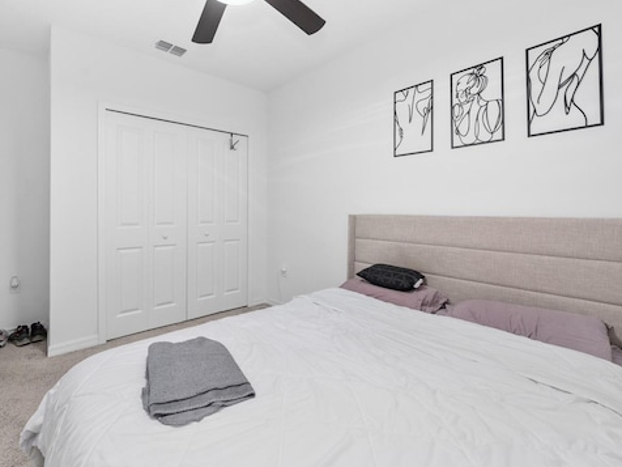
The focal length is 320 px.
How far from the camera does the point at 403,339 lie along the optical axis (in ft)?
5.45

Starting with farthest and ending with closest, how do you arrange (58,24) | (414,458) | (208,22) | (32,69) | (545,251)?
1. (32,69)
2. (58,24)
3. (545,251)
4. (208,22)
5. (414,458)

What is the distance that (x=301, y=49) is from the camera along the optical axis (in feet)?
9.68

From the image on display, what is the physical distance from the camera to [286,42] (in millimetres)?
2811

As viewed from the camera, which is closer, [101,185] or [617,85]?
[617,85]

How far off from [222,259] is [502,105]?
9.63 feet

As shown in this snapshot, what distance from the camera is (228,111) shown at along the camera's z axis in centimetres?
358

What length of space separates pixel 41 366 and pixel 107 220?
1.24 meters

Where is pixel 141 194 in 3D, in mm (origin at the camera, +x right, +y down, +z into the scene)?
(-1648, -381, 2969)

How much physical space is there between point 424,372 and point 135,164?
290 centimetres

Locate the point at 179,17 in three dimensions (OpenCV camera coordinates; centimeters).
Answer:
(-103, -168, 237)

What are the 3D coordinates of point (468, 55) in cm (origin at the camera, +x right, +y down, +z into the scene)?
(108, -124, 232)

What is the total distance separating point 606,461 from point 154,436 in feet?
3.82

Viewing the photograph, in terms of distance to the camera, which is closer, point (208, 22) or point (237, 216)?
point (208, 22)

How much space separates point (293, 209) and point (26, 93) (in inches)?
112

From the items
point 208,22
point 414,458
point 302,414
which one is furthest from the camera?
point 208,22

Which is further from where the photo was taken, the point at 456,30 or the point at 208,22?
the point at 456,30

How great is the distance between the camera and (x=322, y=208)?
11.0ft

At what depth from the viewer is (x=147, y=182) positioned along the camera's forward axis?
3.00 meters

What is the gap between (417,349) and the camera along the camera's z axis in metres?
1.55

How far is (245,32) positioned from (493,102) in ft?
6.46

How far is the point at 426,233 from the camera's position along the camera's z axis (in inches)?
97.7

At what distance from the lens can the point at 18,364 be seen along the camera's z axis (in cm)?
234
